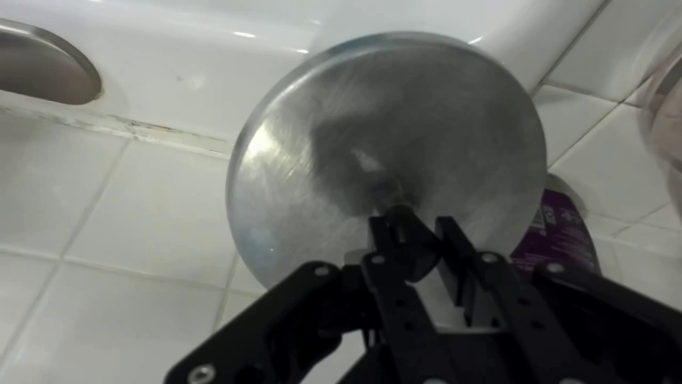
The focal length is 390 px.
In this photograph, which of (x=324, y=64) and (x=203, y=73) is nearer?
(x=324, y=64)

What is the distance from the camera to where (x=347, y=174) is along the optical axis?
167mm

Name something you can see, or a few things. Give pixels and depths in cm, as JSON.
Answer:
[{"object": "purple bottle", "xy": [559, 234], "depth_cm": 27.4}, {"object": "rounded metal plate", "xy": [45, 67], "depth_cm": 26.6}]

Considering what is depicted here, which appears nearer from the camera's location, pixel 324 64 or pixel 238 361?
pixel 238 361

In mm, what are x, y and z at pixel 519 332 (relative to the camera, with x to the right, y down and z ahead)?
(39, 30, 86)

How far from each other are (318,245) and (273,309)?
3.28 inches

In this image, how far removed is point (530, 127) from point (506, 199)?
0.116ft

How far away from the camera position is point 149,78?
0.892 ft

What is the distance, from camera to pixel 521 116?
0.16 m

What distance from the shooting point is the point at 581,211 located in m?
0.33

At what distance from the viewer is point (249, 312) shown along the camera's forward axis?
0.10 m

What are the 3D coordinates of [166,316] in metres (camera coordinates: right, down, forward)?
(-0.118, 0.081, 0.262)

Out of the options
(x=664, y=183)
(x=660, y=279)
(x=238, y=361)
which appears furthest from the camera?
(x=660, y=279)

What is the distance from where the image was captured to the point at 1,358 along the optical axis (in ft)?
0.76

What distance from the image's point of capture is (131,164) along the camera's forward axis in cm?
31.2

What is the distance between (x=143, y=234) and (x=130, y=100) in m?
0.10

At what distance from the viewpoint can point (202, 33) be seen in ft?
0.79

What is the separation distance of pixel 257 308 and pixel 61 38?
25.7 cm
